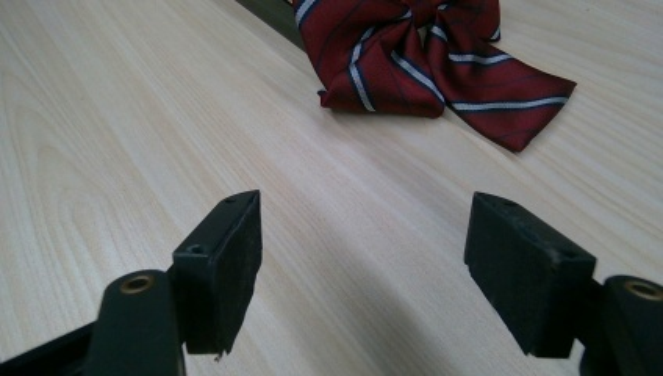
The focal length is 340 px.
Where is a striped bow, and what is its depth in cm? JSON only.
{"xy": [388, 72], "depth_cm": 17.6}
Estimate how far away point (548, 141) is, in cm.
17.8
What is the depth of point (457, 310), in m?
0.143
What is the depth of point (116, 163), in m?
0.189
